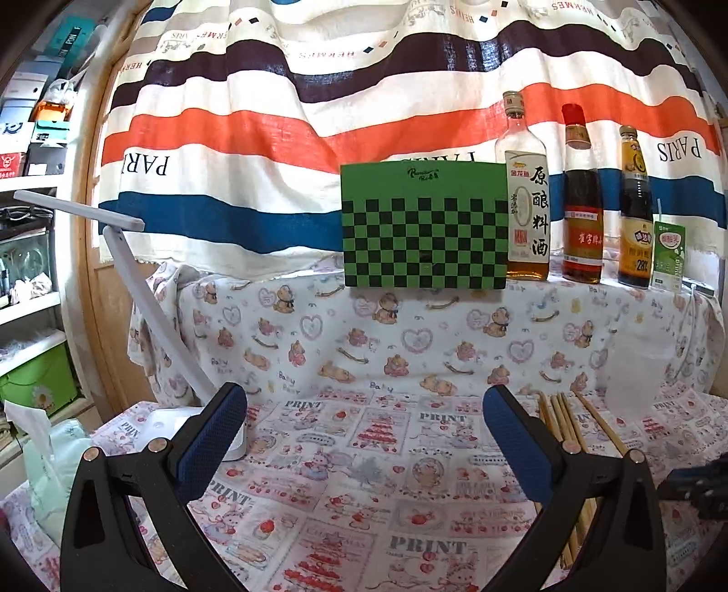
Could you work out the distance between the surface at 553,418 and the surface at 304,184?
Around 0.424m

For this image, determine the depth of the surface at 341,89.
Around 0.310m

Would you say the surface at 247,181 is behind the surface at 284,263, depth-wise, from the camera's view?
No

